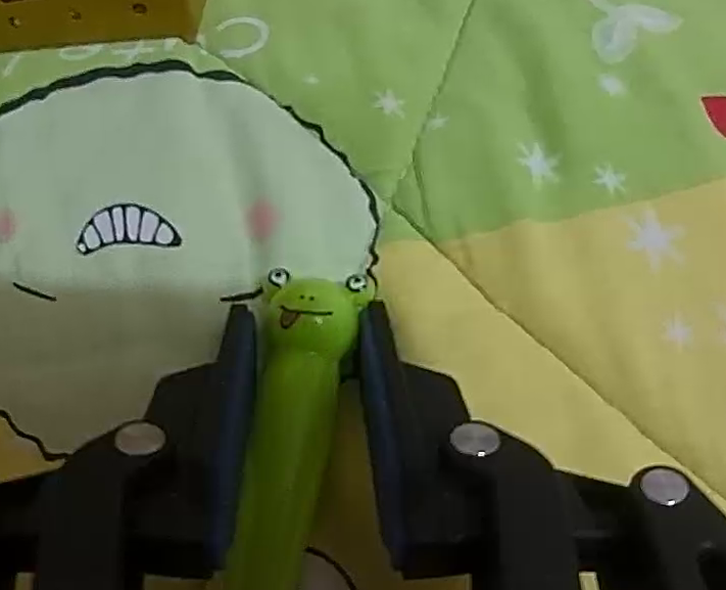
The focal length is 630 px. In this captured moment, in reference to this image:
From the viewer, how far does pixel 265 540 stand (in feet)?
0.341

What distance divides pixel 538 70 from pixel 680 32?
0.173 ft

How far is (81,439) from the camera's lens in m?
0.120

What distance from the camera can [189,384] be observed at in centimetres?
9.5

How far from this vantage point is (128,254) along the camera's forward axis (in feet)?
0.452

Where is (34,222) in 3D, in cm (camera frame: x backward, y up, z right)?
(-14.0, 1.5, -8.1)

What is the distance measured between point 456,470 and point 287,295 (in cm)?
5.2

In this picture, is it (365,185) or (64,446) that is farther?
(365,185)

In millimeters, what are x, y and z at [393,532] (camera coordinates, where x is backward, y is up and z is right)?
(-75, -30, 4)

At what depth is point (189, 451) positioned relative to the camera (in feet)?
0.265

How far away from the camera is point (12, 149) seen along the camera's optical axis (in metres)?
0.150

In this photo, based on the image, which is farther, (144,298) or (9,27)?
(9,27)

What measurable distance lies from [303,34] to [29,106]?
0.277 feet

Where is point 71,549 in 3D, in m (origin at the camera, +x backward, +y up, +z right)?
(-0.059, -0.029, -0.030)

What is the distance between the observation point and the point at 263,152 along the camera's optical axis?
0.496ft

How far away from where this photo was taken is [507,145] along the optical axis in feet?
0.490

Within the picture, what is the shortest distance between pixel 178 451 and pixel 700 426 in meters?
0.101

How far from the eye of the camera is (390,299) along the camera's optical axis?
0.134 metres

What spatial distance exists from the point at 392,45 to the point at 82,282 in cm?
10.5

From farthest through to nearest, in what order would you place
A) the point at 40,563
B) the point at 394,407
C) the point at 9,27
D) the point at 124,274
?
the point at 9,27 → the point at 124,274 → the point at 394,407 → the point at 40,563

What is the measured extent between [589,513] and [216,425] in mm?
51

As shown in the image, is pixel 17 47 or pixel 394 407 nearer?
pixel 394 407

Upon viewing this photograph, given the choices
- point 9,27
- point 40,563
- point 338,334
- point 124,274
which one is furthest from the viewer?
point 9,27
